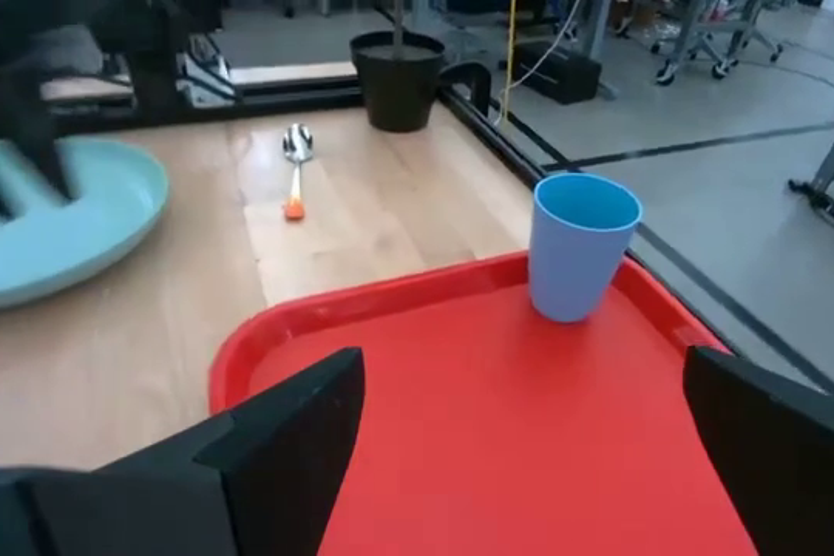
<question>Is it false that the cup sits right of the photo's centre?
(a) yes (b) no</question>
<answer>b</answer>
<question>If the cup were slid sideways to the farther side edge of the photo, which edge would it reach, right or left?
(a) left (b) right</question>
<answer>a</answer>
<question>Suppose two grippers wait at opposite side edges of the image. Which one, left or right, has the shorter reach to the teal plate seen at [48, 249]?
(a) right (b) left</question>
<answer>b</answer>
